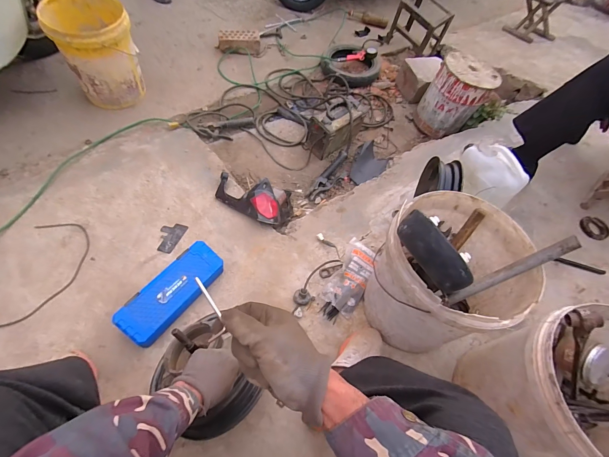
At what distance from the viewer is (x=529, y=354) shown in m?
0.577

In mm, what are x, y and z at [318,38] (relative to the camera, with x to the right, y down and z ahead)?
(85, -1140, 1843)

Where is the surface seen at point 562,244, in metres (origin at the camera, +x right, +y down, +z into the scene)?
(0.504, 0.031, 0.598)

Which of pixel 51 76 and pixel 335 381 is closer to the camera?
pixel 335 381

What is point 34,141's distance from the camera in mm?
1291

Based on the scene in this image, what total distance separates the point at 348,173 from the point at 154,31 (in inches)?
52.99

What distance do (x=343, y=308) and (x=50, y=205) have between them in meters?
1.073

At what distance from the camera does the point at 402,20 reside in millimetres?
1867

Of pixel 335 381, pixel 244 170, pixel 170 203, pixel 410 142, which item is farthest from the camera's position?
pixel 410 142

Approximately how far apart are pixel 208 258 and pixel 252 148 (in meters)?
0.715

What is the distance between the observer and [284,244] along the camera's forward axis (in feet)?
3.434

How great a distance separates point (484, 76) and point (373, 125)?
1.765 feet

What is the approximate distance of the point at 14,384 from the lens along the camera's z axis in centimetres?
39.8

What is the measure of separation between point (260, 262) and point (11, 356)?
67.7 cm

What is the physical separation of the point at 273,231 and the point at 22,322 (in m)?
0.754

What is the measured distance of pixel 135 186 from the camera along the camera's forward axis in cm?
115.8

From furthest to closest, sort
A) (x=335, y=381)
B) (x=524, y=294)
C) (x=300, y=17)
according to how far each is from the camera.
1. (x=300, y=17)
2. (x=524, y=294)
3. (x=335, y=381)

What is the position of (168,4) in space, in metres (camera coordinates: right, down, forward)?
(-0.797, -1.311, 1.796)

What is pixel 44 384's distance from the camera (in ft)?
1.633

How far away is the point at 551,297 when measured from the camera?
1083mm

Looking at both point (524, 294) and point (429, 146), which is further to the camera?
point (429, 146)

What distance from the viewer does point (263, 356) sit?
30.1 cm
